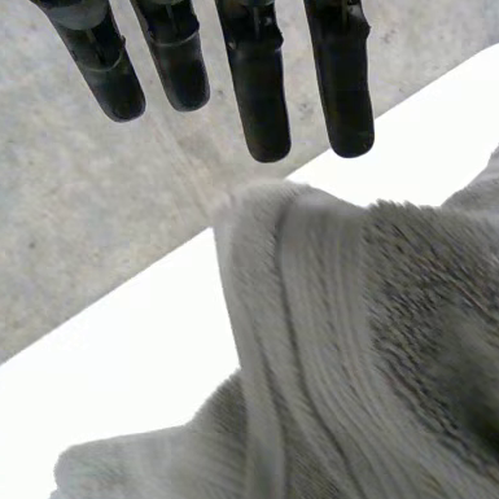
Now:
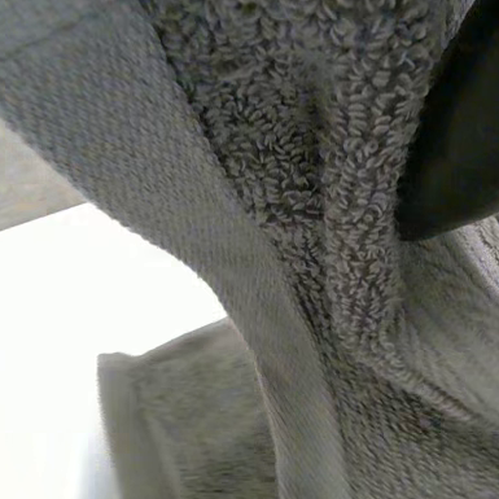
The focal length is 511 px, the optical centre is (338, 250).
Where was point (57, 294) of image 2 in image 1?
out of view
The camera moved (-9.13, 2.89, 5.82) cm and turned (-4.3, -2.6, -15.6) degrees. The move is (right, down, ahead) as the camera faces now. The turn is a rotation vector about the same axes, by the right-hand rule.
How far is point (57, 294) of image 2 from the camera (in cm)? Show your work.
Match in image 1: out of view, so can't triangulate
Depth ≈ 35.5 cm
